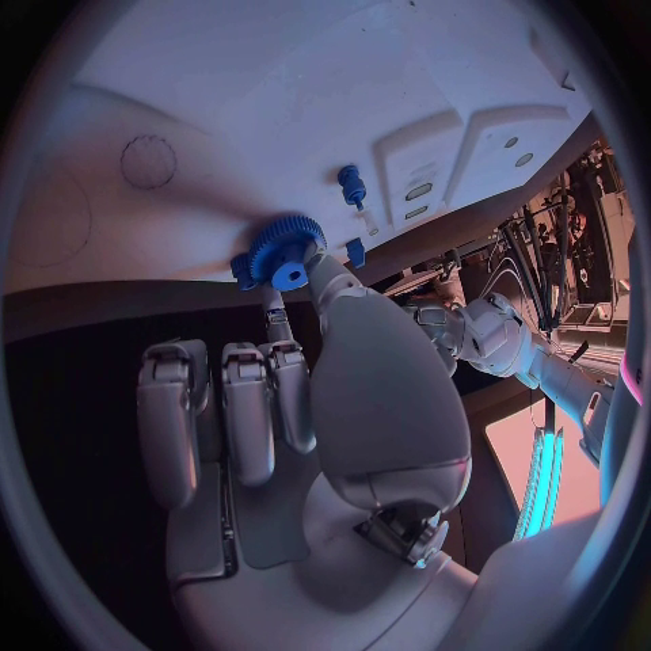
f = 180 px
The real-world distance between the surface at (373, 240) and the surface at (463, 190) is approximately 11.3 cm.
As far as I can tell, the surface at (206, 278) is 14.3 cm from the camera.
From where the picture was taken, the surface at (217, 263) is about 13.1 cm away.
Looking at the surface at (373, 240) and the surface at (400, 156), the camera sits closer to the surface at (400, 156).
Between the surface at (176, 202) and the surface at (463, 190), the object deeper in the scene is the surface at (463, 190).
The surface at (250, 166) appears at a camera distance of 6.8 cm.
